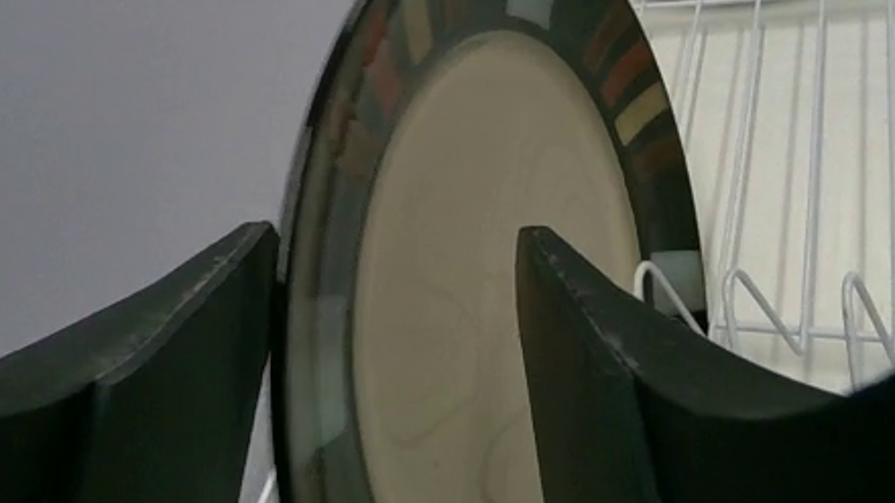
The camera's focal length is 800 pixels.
Question: Is the gap between the fingertips and the round black-rimmed beige plate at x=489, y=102 smaller than 10 cm? (yes/no)
Answer: Yes.

Question: Is the gap between the fingertips and the rack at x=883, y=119 smaller than 20 cm? (yes/no)
Answer: No.

